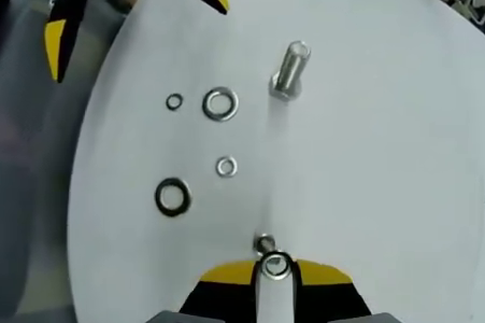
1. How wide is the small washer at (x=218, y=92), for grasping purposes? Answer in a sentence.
It's about 3 cm across.
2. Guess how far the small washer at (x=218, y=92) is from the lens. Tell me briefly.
Roughly 21 cm.
